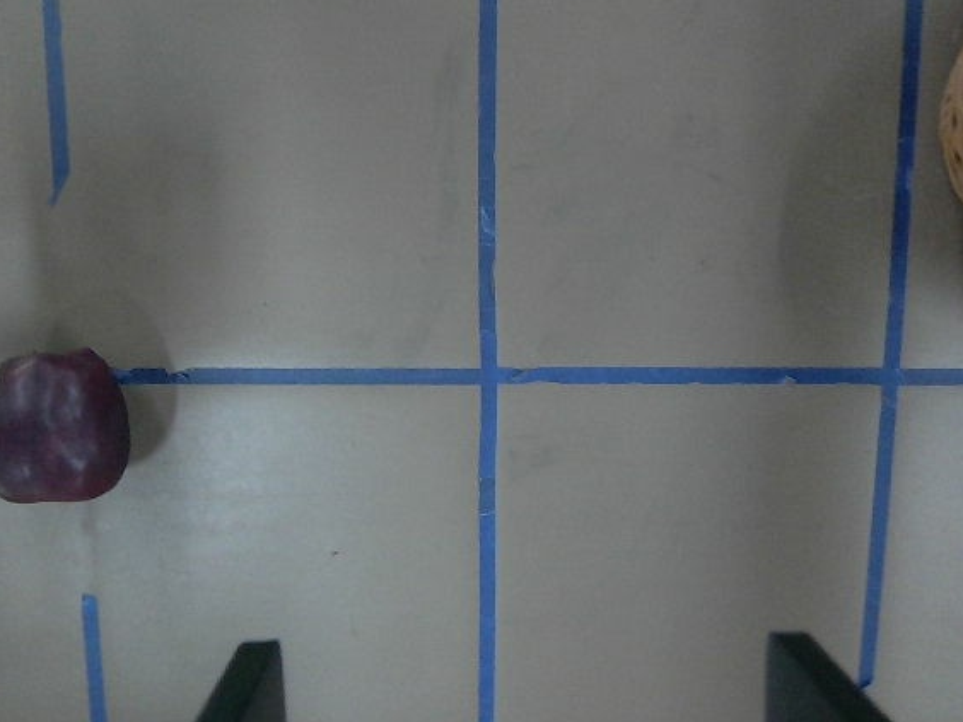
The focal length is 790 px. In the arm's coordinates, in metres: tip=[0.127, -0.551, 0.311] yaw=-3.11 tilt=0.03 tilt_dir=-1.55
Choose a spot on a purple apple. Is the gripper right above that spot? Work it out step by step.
Purple apple: pixel (53, 437)
Where the gripper would land: (483, 421)
Gap right in the image ~ -0.226 m
Gap up in the image ~ 0.005 m (measured in the arm's xy plane; from this camera angle, the point appears below the landing spot)
Image right, in the arm's axes = (cos(yaw), sin(yaw)) = (cos(-3.11), sin(-3.11)) = (-1.000, -0.032)
Image up, in the arm's axes = (-sin(yaw), cos(yaw)) = (0.032, -1.000)
Move = gap right * image right + gap up * image up = -0.226 * (-1.000, -0.032) + 0.005 * (0.032, -1.000) = (0.226, 0.002) m
Target = tip + move = (0.127, -0.551) + (0.226, 0.002) = (0.353, -0.549) m
Length of the move = sqrt(0.226**2 + 0.002**2) = 0.226 m
Lined up (within 0.02 m)? 0.226 >= 0.02, so no
